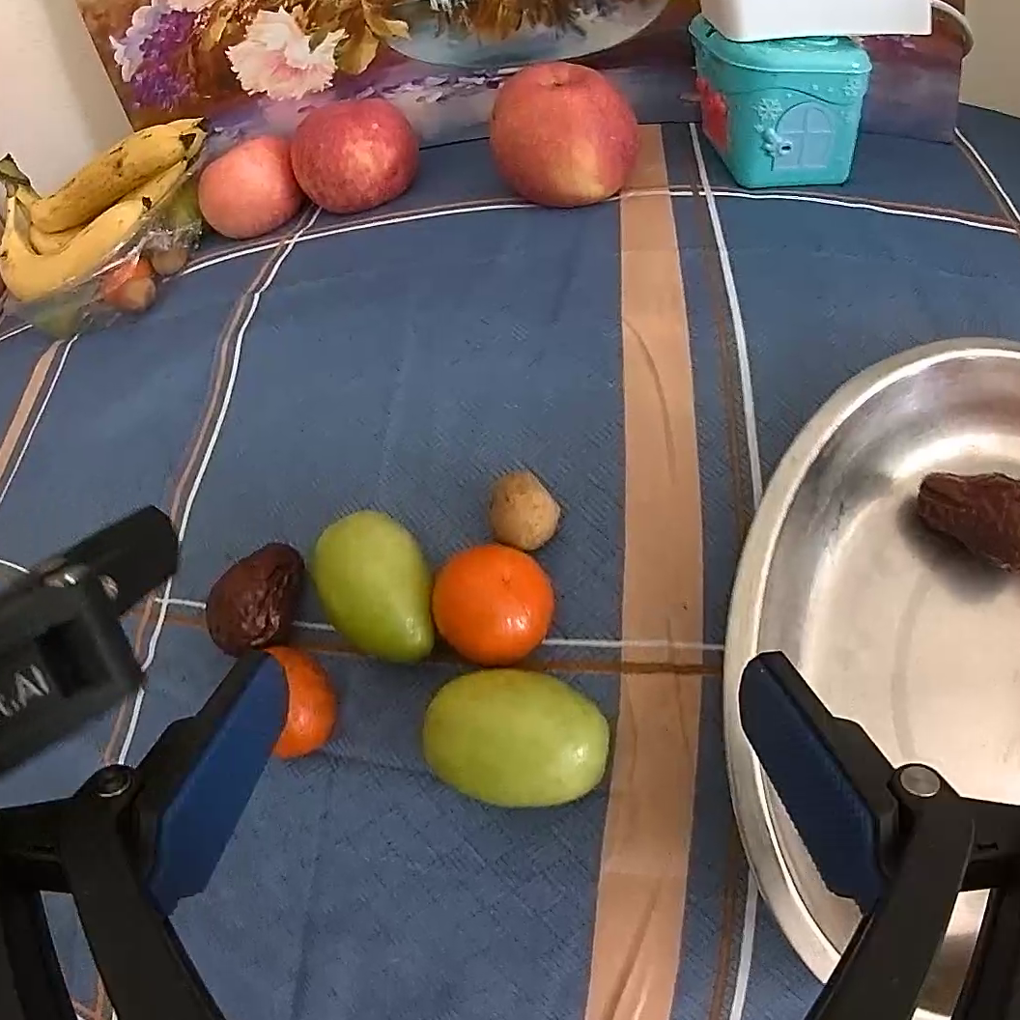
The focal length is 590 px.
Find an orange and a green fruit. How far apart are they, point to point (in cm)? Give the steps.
Orange: at (493, 599), depth ≈ 16.6 cm
Green fruit: at (514, 739), depth ≈ 14.2 cm
Gap across the image ≈ 3.3 cm
Depth gap = 16.6 - 14.2 = 2.4 cm
Total distance = sqrt(gap across the image^2 + depth gap^2) = sqrt(3.3^2 + 2.4^2) = 4.1 cm
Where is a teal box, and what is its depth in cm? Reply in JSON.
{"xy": [778, 102], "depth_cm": 21.2}
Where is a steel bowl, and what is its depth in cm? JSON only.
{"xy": [965, 665], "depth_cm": 14.5}
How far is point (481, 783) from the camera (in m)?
0.144
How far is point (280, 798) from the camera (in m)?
0.174
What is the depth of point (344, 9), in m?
0.262
